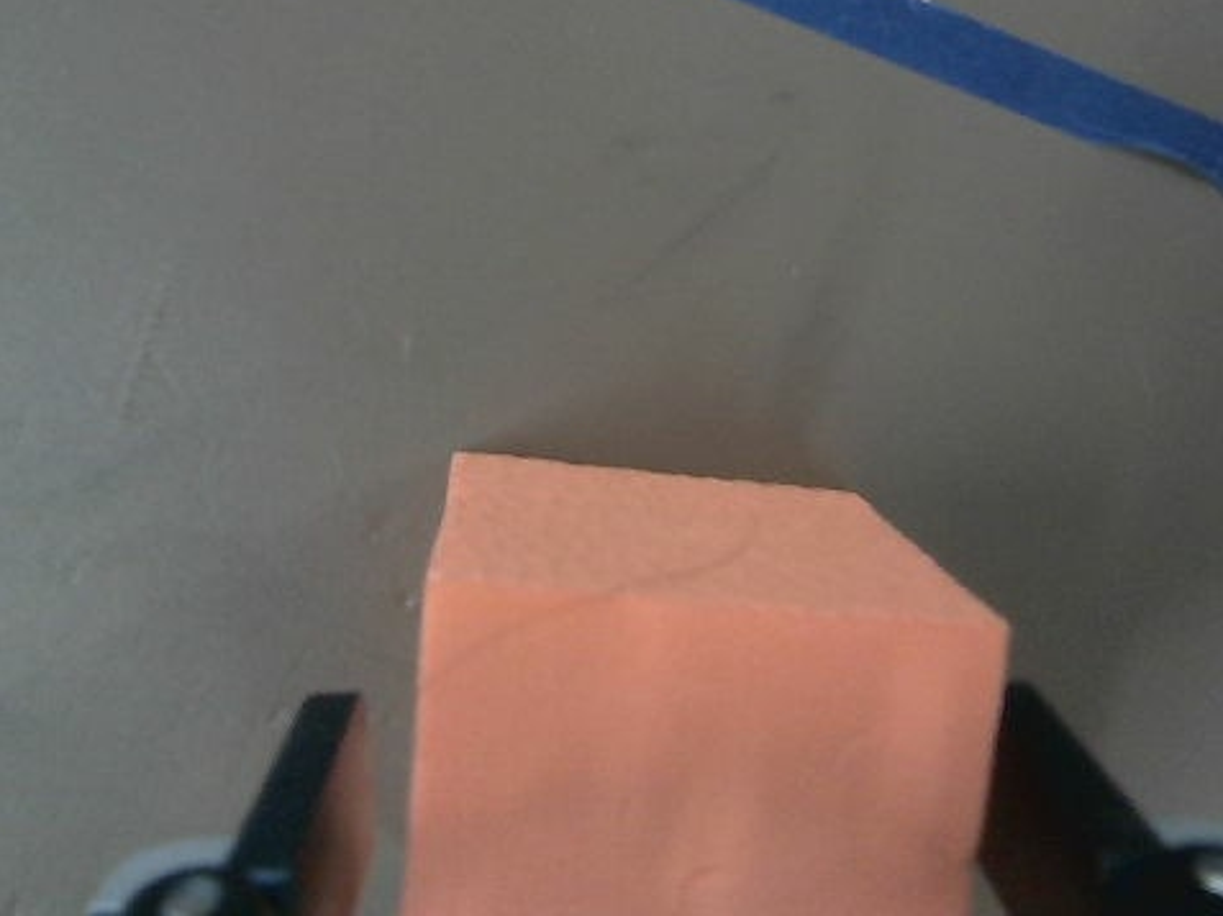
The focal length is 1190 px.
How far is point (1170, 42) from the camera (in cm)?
17.1
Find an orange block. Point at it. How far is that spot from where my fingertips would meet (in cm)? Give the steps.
Where the fingertips would meet: pixel (662, 733), depth ≈ 16.0 cm
Orange block: pixel (708, 696), depth ≈ 11.6 cm
Ahead = object depth − fingertip depth = 11.6 − 16.0 = -4.4 cm
Right of the fingertips ≈ 0.1 cm
Down from the fingertips ≈ -2.0 cm
Straight-line distance = √(ahead² + right² + down²) = √((-4.4)² + 0.1² + (-2.0)²) = 4.8 cm
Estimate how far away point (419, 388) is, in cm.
17.1
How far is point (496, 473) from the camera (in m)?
0.161
